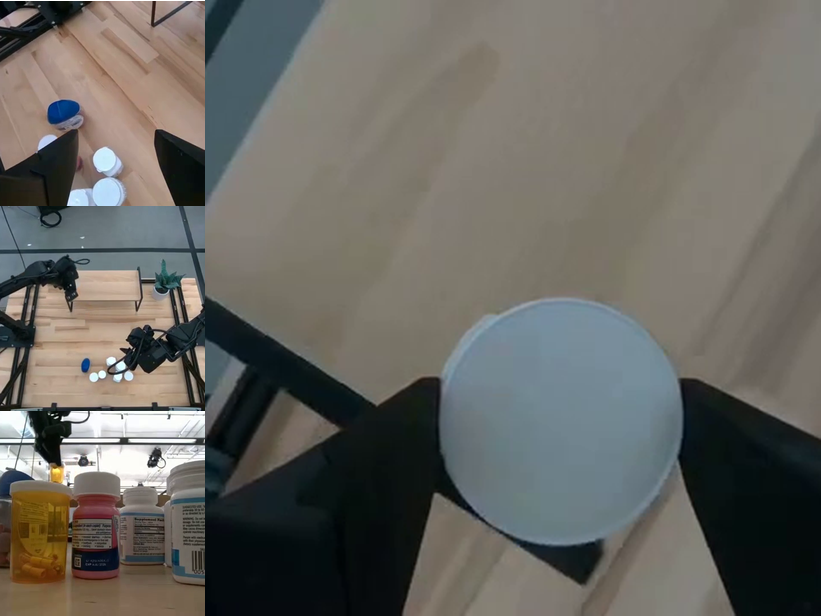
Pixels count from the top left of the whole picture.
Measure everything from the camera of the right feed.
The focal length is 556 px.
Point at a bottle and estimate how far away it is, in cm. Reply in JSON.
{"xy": [561, 421], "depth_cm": 9.6}
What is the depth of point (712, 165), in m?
0.195
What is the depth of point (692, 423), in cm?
9.7
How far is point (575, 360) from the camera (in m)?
0.097
